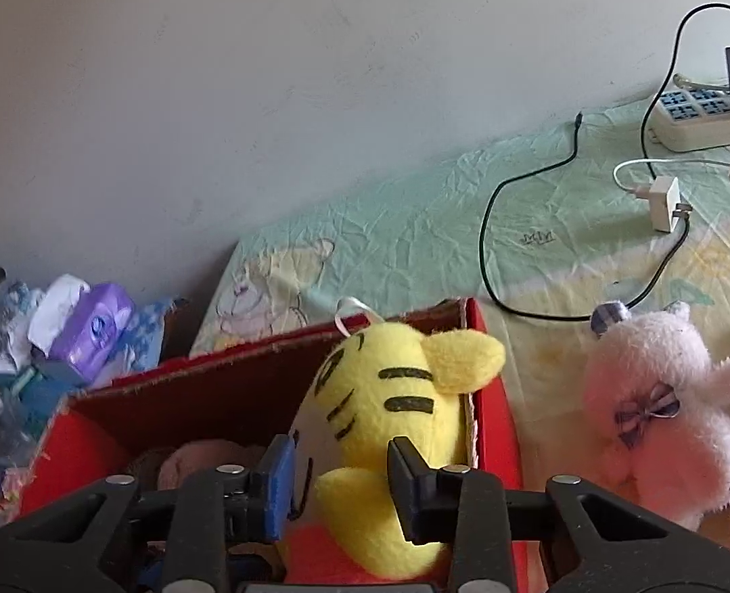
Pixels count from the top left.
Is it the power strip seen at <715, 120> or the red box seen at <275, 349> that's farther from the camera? The power strip is further away.
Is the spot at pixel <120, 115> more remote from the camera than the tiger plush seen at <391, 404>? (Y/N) Y
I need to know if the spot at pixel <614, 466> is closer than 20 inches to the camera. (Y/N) Y
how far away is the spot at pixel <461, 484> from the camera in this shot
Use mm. About 97 millimetres from the camera.
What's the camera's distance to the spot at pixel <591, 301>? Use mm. Estimated at 367 millimetres.
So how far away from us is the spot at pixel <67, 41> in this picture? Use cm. Estimated at 52.8 centimetres.
